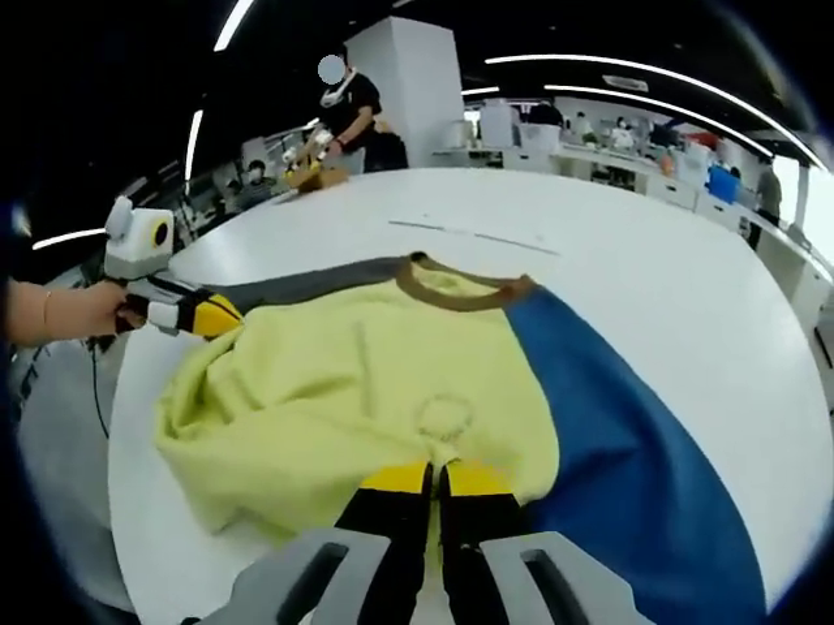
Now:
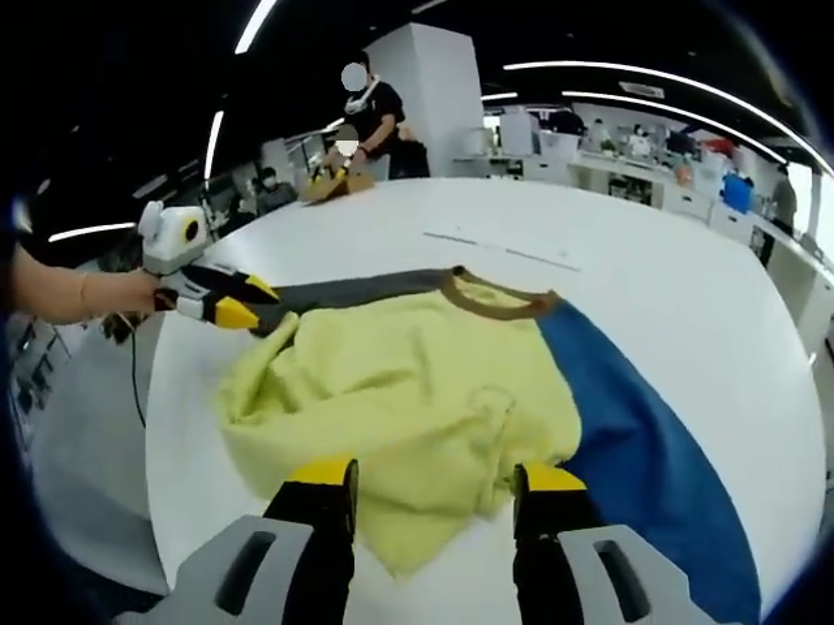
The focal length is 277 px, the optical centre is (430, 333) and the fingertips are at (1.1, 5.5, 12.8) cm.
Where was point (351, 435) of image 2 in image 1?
[280, 454]
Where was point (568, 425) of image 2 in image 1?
[544, 446]
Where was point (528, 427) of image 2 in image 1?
[490, 451]
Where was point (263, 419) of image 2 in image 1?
[199, 433]
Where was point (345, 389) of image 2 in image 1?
[280, 399]
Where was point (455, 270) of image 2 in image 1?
[413, 256]
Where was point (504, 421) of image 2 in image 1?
[458, 441]
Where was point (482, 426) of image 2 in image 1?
[432, 448]
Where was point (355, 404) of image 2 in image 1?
[285, 417]
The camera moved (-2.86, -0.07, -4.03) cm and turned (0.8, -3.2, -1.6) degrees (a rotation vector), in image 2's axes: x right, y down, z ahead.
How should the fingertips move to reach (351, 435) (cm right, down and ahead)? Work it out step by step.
Match in image 1: (280, 454)
Lens distortion: too large to triangulate
Depth by eye: about 16.7 cm
Right of the camera: about -5.2 cm
Down from the camera: about 6.7 cm
From the fingertips = (right, down, depth) - fingertips = (-5.2, 6.7, 16.7) - (1.1, 5.5, 12.8) = (-6.3, 1.2, 3.9) cm
Would the fingertips close on that exact spot? no
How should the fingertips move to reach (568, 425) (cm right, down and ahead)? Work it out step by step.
Match in image 1: (544, 446)
Lens distortion: noticeable, but triangulation still works here
Without the rotation = (544, 446) rotated by (-0.8, 3.2, 1.6) degrees = (560, 457)
Disparity in y = 457 - 425 = 32 px
Pixels from centre = 457 - 333 = 124 px
Depth = (focal length * move down - pixels from centre * move ahead) / disparity = (277 * (-0.07) - 124 * (-4.03)) / 32 = (-19.39 - (-499.72)) / 32 = 480.33 / 32 = 15.0 cm
Right of the camera: about 8.6 cm
Down from the camera: about 5.7 cm
From the fingertips = (right, down, depth) - fingertips = (8.6, 5.7, 15.0) - (1.1, 5.5, 12.8) = (7.5, 0.2, 2.2) cm
Would the fingertips close on that exact spot? no
